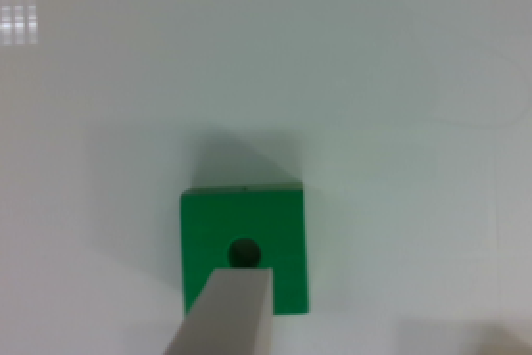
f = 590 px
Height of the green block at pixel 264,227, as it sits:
0.029m
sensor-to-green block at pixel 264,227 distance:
0.285m
